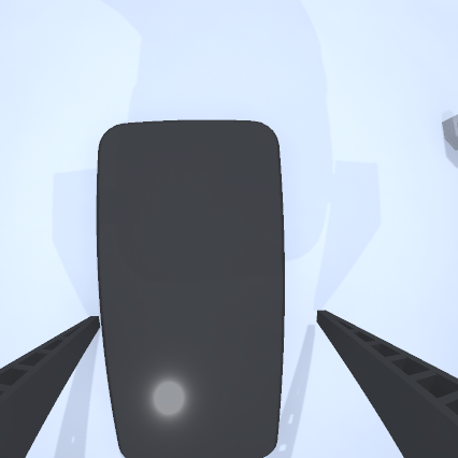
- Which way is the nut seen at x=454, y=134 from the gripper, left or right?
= right
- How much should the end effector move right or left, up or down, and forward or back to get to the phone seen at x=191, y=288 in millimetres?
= left 6 / up 15 / back 2
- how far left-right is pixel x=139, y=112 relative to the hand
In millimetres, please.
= left 31
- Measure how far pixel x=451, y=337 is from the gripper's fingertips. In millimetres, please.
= 149
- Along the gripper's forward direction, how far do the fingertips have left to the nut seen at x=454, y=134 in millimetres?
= 18
